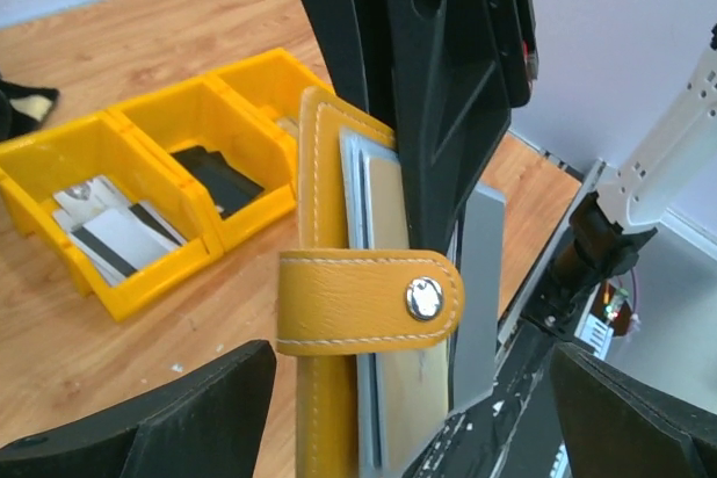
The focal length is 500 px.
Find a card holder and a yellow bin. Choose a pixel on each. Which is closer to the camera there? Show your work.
Card holder: at (347, 318), depth: about 10.2 cm
Yellow bin: at (46, 161), depth: about 47.2 cm
Compare the depths: 10.2 < 47.2
Closer to the camera: card holder
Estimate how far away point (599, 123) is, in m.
0.84
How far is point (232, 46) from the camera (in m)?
0.73
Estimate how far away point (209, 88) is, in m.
0.56
